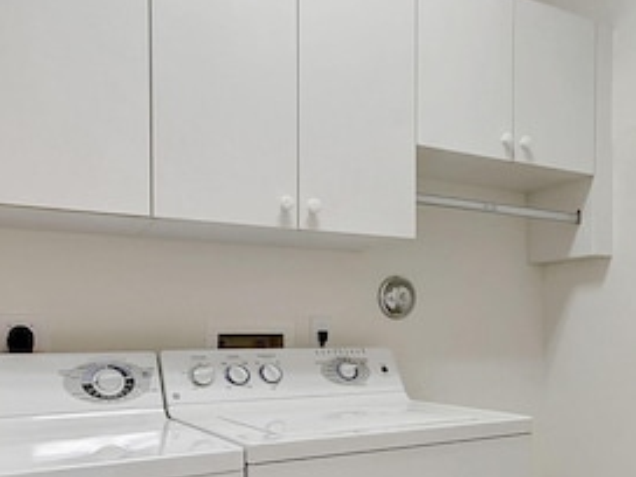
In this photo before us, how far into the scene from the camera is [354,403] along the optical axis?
1.92m

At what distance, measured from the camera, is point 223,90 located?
67.0 inches

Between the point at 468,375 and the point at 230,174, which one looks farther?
the point at 468,375

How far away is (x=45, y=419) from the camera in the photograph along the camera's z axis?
1603 mm

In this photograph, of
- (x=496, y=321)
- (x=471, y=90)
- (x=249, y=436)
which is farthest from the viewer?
(x=496, y=321)

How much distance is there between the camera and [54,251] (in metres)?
1.87

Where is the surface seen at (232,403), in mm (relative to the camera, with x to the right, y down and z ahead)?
(-218, 439, 1800)

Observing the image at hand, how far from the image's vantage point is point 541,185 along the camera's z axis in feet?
7.93

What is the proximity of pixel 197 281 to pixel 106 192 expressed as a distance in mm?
504

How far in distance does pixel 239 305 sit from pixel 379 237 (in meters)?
0.48

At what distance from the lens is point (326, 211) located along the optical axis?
178 centimetres

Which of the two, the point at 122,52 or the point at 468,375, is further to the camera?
the point at 468,375

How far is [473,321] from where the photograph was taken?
241cm

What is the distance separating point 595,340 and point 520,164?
692mm

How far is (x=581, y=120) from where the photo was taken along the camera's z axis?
224 cm

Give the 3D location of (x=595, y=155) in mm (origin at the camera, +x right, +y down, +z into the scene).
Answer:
(943, -279, 2252)

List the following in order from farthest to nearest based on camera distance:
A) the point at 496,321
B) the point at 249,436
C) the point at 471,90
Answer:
the point at 496,321 → the point at 471,90 → the point at 249,436

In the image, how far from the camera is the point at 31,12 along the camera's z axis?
1.54m

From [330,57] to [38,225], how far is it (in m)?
0.84

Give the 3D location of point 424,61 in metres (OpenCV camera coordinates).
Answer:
(0.31, -0.49, 1.96)

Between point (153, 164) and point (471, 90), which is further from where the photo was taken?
point (471, 90)

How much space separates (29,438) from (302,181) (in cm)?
84

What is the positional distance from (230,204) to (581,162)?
122 centimetres
